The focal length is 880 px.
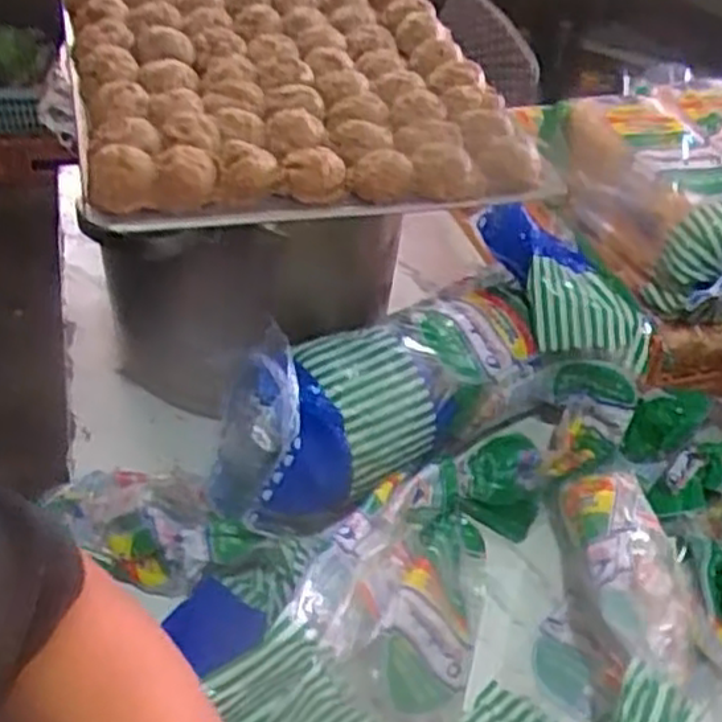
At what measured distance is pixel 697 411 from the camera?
0.78 metres

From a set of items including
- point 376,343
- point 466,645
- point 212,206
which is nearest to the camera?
point 212,206

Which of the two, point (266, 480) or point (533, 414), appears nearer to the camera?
point (266, 480)

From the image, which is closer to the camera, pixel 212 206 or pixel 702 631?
pixel 212 206

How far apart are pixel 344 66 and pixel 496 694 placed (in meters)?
0.50

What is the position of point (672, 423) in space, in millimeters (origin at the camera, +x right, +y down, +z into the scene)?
(283, 57, 792)

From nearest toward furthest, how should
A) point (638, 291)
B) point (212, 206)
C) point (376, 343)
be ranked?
point (212, 206) → point (376, 343) → point (638, 291)

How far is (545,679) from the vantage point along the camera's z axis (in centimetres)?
67.3

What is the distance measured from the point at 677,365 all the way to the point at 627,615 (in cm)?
31.5

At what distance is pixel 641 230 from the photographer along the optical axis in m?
0.83

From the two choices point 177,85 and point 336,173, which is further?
point 177,85

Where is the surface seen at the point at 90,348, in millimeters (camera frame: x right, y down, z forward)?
(-279, -13, 921)

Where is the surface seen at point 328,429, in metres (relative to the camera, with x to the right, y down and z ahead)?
(-0.025, 0.053, 0.683)

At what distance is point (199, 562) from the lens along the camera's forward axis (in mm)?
660

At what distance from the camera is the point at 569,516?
0.70 m

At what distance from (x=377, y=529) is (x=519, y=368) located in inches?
8.78

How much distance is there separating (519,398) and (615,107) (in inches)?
14.14

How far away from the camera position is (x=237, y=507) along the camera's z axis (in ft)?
2.25

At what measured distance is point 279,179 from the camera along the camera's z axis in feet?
1.95

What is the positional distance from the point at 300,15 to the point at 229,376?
327mm

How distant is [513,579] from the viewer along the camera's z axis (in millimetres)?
740

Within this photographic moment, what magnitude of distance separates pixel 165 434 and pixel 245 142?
1.086ft

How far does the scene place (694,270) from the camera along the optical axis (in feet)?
2.62
